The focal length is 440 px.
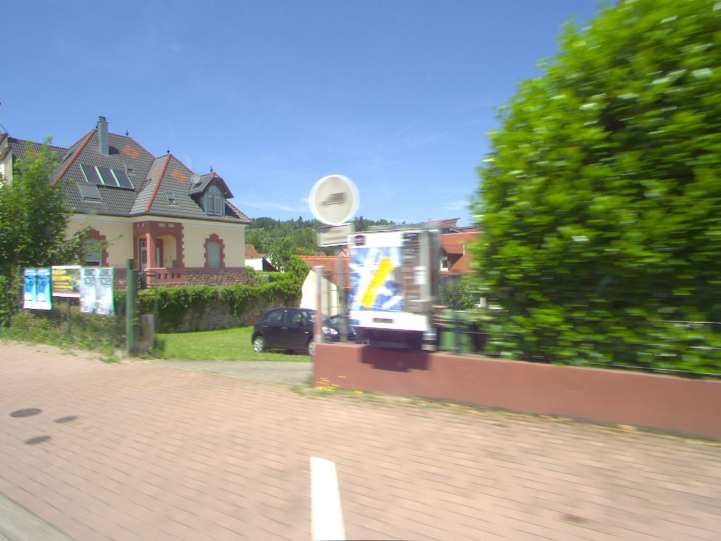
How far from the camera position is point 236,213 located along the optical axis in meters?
37.9

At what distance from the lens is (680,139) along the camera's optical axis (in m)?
3.66

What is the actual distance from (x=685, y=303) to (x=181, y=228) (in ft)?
112

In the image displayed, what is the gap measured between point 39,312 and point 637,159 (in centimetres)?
1179

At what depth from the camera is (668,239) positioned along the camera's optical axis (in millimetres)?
3632

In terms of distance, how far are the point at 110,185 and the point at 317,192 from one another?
3321 cm

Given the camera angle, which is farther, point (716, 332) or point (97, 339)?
point (97, 339)

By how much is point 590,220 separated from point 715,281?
108 cm

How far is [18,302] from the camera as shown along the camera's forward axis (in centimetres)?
1043

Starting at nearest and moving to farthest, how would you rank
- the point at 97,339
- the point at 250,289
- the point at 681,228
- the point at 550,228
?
the point at 681,228
the point at 550,228
the point at 97,339
the point at 250,289

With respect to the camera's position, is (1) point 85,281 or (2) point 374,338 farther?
(1) point 85,281

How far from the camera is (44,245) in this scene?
12986mm

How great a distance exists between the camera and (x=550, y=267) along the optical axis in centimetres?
415

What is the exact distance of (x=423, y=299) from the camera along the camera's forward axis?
453cm

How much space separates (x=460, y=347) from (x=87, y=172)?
116 feet

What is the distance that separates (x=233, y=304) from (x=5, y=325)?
19.5m

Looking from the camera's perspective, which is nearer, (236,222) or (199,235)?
(199,235)

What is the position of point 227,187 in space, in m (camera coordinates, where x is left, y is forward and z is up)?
(10.89, 36.37, 6.53)

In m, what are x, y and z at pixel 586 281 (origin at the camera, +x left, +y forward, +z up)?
(-2.12, 4.12, -0.10)

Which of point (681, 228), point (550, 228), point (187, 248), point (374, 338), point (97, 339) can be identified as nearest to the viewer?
point (681, 228)

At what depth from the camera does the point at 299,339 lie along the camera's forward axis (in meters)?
13.7

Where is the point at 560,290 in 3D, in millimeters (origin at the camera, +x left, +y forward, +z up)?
(-1886, 4152, -180)

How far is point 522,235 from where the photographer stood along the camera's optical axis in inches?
174
